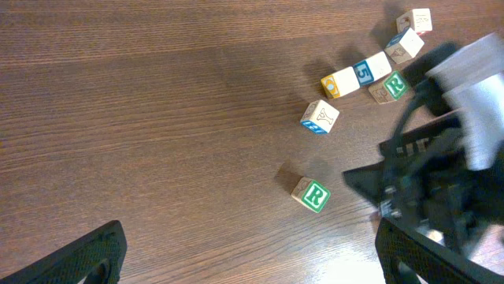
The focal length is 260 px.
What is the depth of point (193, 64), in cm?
30.9
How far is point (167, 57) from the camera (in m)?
0.303
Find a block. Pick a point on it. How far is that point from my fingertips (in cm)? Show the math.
Where the fingertips would meet: pixel (250, 233), depth ≈ 9.5 cm
Block: pixel (320, 114), depth ≈ 31.0 cm
Ahead = object depth − fingertip depth = 31.0 − 9.5 = 21.5 cm
Right of the fingertips ≈ 8.4 cm
Down from the fingertips ≈ -6.7 cm
Distance = √(ahead² + right² + down²) = √(21.5² + 8.4² + (-6.7)²) = 24.0 cm
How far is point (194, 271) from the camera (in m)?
0.303
